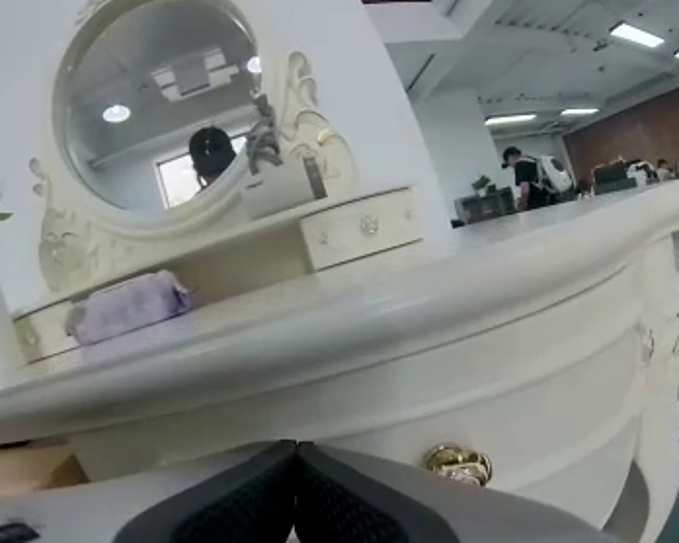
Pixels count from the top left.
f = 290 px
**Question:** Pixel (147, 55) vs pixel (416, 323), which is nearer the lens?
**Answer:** pixel (416, 323)

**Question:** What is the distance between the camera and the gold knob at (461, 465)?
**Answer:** 11.2 cm

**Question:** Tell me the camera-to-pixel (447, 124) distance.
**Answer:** 367.0 cm

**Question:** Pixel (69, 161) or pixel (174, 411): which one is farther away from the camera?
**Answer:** pixel (69, 161)

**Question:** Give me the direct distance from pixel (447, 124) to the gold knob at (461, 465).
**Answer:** 432.4 cm

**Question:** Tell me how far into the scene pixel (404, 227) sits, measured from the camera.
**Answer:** 41.8 cm

